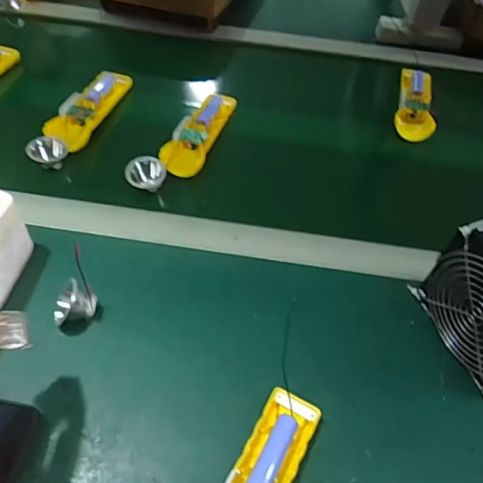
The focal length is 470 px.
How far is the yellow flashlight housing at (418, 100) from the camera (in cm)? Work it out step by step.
Endpoints: (415, 69), (415, 142)
True span ≈ 10.9 cm
Apparent span = 142 - 69 = 73 px
Depth = focal length * true span / apparent span = 470 * 10.9 / 73 = 70.2 cm
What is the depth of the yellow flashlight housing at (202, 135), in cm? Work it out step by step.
Endpoints: (229, 95), (170, 174)
True span ≈ 13.0 cm
Apparent span = sqrt((229 - 170)^2 + (174 - 95)^2) = 99 px
Depth = focal length * true span / apparent span = 470 * 13.0 / 99 = 61.7 cm
